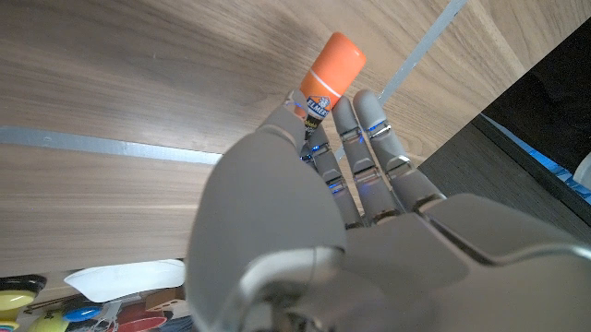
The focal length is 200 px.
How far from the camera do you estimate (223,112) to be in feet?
0.684

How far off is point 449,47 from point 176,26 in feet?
0.922

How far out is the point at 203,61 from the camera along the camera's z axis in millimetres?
170

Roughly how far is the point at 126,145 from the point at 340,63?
0.212m

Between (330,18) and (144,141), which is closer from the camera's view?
(330,18)

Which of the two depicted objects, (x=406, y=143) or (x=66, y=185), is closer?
(x=66, y=185)

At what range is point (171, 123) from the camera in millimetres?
199

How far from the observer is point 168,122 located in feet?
0.649

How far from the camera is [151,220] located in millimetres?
297

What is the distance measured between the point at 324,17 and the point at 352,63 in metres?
0.080

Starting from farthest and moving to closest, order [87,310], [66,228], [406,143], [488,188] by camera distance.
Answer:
1. [488,188]
2. [87,310]
3. [406,143]
4. [66,228]

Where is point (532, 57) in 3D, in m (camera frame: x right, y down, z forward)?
(0.342, -0.158, 0.297)

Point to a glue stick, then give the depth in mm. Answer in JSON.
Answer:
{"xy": [332, 78], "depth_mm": 127}

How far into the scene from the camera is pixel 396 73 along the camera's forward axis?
24.1 centimetres

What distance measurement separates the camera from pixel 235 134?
232 mm

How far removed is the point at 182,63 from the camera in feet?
0.545

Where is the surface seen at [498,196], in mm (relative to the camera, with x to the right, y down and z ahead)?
(1190, 112, 1208)

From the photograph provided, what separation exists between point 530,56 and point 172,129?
0.483 m
